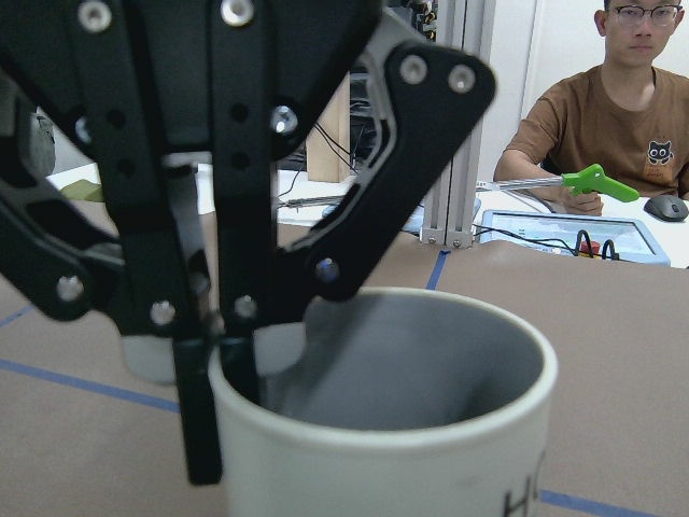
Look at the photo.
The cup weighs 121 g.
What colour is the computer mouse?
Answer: The computer mouse is black.
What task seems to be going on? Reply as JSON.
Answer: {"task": "gripping a cup by its rim"}
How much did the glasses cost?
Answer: Can't tell from the photo.
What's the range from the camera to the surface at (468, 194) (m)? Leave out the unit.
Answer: 0.625
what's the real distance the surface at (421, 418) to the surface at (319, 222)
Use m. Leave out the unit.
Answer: 0.081
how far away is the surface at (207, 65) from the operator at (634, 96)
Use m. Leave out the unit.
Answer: 1.501
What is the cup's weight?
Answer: The cup weighs 121 g.
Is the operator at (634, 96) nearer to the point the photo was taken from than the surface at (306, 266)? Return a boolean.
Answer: False
